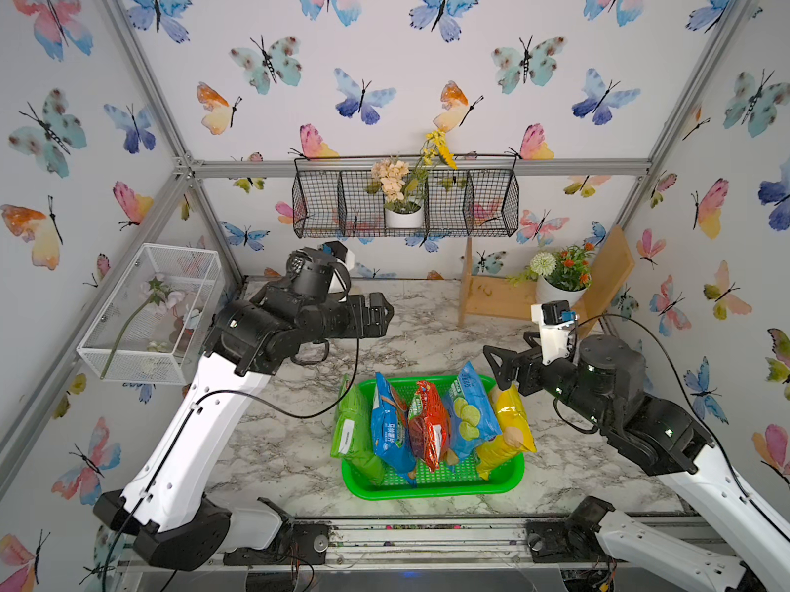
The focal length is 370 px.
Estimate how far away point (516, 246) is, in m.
1.153
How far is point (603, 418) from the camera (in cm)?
49.2
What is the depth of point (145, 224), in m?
0.800
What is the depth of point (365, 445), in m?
0.726
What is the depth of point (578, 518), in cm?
67.0
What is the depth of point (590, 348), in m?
0.468
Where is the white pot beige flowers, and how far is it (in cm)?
(404, 204), 91.4 cm
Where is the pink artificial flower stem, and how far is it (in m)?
(154, 294), 0.756 m
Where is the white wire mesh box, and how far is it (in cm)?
(156, 328), 72.7 cm
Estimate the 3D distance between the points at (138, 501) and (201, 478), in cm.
5.9
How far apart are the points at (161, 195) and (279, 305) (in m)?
0.647
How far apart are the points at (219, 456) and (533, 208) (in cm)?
100.6
